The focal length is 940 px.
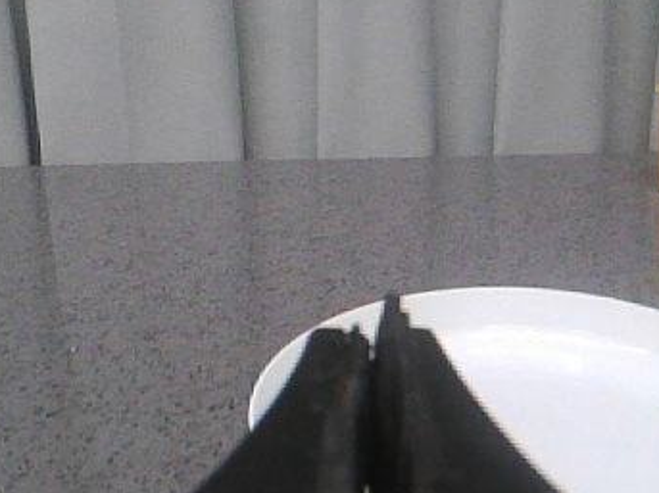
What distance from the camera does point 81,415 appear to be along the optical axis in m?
0.364

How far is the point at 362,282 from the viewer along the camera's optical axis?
1.574ft

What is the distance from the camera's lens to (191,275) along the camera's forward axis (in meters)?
0.500

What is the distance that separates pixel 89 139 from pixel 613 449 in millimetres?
504

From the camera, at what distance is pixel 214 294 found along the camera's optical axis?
47.3cm

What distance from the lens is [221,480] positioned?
83mm

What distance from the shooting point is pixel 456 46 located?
0.701 metres

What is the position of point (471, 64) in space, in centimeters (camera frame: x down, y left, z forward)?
(-13.9, -10.8, 70.5)

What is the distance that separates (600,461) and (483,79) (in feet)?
1.434

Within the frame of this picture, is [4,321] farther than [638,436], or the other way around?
[4,321]

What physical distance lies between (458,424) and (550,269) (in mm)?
409

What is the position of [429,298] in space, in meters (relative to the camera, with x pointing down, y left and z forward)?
(0.022, -0.043, 0.408)

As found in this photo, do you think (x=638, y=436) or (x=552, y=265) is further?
(x=552, y=265)

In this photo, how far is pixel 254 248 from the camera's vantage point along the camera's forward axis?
1.760ft

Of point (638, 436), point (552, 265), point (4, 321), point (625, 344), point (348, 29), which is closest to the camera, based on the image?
point (638, 436)

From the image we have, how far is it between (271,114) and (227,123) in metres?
0.035

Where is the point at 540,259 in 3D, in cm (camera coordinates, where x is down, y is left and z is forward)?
(0.7, -11.4, 50.4)

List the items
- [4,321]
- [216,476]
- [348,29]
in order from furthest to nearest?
[348,29], [4,321], [216,476]

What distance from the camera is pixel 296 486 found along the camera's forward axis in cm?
8.2

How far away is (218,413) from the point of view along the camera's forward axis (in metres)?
0.359

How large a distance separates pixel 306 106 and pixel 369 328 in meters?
0.376

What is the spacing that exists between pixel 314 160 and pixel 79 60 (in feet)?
0.617

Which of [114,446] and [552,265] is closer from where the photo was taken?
[114,446]
